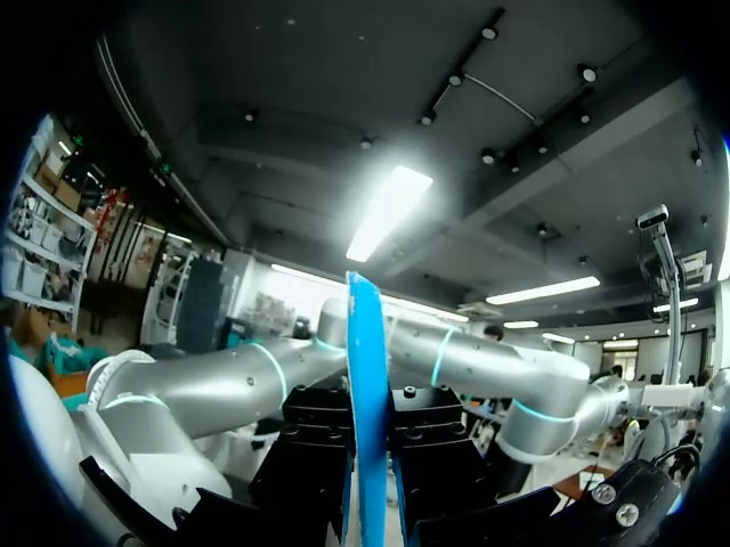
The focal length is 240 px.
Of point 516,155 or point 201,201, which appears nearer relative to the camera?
point 516,155

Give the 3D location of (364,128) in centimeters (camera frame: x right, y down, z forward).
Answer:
(-7.6, -147.6, 200.6)

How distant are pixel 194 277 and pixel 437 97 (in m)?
2.313

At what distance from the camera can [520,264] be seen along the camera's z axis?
3.294m

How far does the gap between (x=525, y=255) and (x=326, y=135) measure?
291.8cm

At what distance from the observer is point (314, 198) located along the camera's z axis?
3.320 meters

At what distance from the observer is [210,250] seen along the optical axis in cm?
448.2

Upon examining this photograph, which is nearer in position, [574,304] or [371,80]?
[371,80]

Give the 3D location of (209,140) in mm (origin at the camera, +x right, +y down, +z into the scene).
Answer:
(-2232, -1916, 2324)

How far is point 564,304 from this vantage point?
12.913ft

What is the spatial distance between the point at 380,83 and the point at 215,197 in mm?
3296

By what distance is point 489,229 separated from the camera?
8.794ft

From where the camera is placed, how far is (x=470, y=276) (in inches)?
165.64

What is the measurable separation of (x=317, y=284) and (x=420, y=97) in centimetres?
450.6

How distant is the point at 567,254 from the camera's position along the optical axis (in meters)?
2.737

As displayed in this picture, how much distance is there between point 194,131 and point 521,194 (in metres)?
3.889

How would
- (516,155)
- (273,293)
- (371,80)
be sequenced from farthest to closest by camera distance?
(273,293), (516,155), (371,80)

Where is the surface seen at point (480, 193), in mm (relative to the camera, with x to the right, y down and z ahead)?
(1112, -897, 2188)

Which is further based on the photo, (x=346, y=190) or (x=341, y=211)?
(x=341, y=211)

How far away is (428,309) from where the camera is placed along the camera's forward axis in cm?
531.1

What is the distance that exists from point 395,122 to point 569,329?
19.480 ft

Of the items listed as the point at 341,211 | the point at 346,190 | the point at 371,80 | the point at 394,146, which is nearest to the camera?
the point at 371,80

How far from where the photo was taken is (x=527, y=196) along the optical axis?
5.632ft
